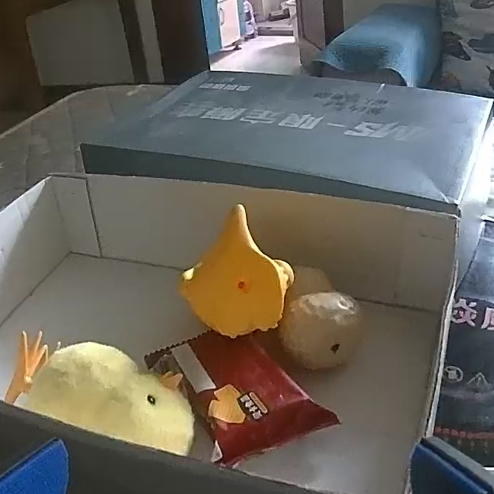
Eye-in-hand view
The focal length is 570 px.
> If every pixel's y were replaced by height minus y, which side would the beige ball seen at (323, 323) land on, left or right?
right
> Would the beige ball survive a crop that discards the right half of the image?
no
